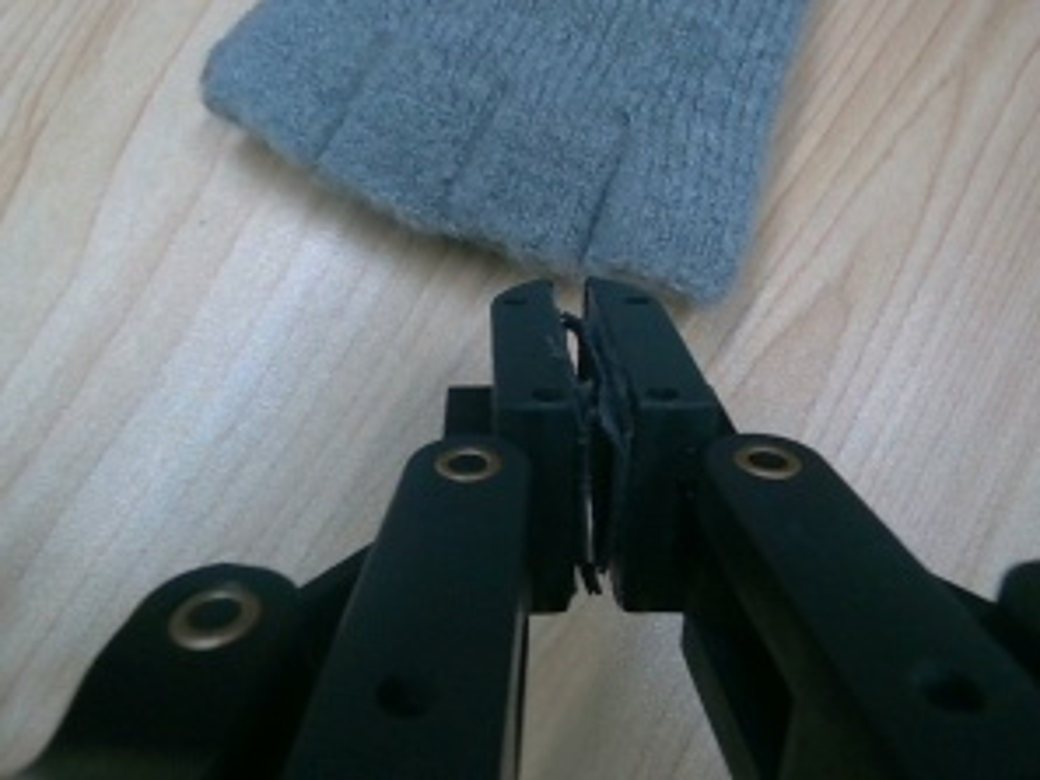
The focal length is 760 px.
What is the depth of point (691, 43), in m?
0.123
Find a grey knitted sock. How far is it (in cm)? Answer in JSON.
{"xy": [520, 85], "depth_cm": 12.1}
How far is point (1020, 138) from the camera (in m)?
0.140
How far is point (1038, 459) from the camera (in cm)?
12.2
